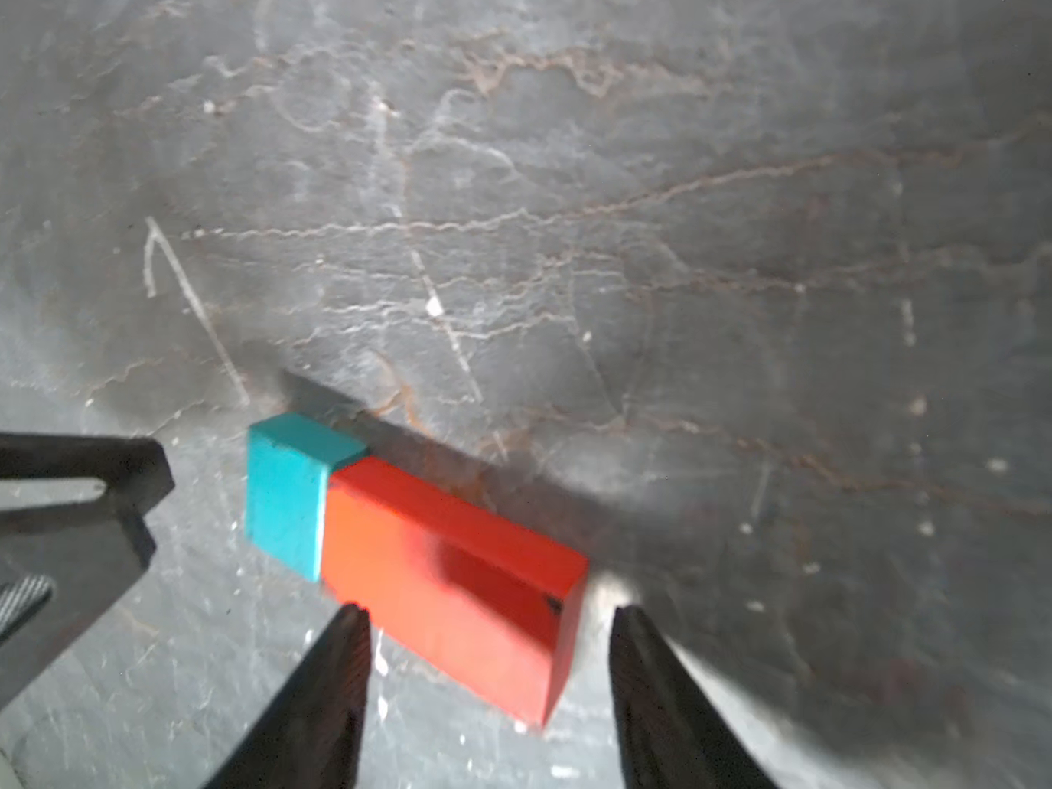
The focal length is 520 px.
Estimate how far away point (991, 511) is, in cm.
7.3
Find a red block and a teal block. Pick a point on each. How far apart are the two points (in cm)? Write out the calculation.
Red block: pixel (469, 586), depth ≈ 10.2 cm
Teal block: pixel (295, 452), depth ≈ 12.5 cm
Offset in the image plane ≈ 4.8 cm
Depth offset = 12.5 − 10.2 = 2.3 cm
Distance = √(offset in the image plane² + depth offset²) = √(4.8² + 2.3²) = 5.3 cm
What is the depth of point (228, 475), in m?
0.164
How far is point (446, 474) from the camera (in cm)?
12.0
